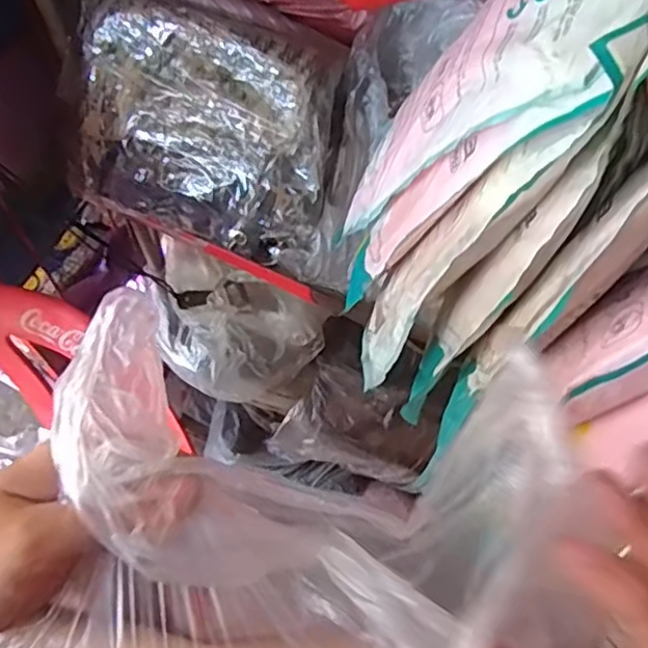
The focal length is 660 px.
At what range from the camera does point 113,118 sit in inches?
20.60

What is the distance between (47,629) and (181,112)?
0.39 metres

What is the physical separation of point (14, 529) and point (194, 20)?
0.41m

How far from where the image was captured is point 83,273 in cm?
86.9

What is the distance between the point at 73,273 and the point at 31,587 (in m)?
0.72

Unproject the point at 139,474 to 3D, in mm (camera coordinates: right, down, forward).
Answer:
(-57, 46, 203)

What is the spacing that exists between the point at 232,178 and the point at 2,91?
0.24 m

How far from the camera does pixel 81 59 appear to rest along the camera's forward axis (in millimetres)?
516

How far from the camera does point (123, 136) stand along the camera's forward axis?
52.2 cm

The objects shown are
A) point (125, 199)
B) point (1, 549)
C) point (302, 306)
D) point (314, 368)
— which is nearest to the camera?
point (1, 549)

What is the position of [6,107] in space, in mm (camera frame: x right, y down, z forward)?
(-284, -194, 591)

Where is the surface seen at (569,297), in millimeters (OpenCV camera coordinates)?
(100, -11, 271)

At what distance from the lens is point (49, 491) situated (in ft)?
0.66

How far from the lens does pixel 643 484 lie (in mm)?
177

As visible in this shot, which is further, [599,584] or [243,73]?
[243,73]

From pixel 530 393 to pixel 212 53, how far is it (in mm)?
403

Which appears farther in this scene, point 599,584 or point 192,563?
point 192,563

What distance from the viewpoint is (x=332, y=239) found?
528mm

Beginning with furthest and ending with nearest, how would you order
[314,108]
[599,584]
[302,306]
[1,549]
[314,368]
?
[314,368]
[302,306]
[314,108]
[1,549]
[599,584]

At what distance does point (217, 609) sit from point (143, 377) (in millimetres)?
79

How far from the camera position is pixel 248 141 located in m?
0.50

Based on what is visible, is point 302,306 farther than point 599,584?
Yes

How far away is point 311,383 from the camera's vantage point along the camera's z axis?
806 millimetres
